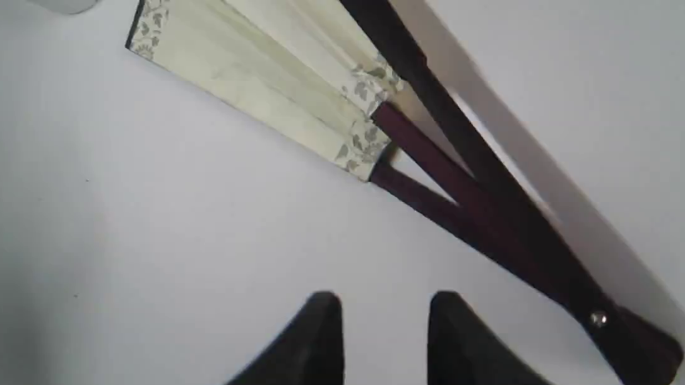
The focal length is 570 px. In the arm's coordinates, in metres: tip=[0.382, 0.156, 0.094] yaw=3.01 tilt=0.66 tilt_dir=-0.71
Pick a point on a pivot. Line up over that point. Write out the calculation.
Pivot: at (598, 319)
Where the gripper would land: (527, 280)
Error right in the picture ≈ 0.028 m
Error up in the picture ≈ -0.006 m
Picture right, in the arm's axes = (cos(yaw), sin(yaw)) = (cos(3.01), sin(3.01)) = (-0.991, 0.131)
Picture up, in the arm's axes = (-sin(yaw), cos(yaw)) = (-0.131, -0.991)
Move = error right · picture right + error up · picture up = 0.028 · (-0.991, 0.131) + (-0.006) · (-0.131, -0.991) = (-0.027, 0.010) m
New position = tip + move = (0.382, 0.156) + (-0.027, 0.010) = (0.355, 0.166) m
Length of the move = √((-0.027)² + 0.010²) = 0.029 m
Already lined up (within 0.02 m)? 0.029 ≥ 0.02, so no
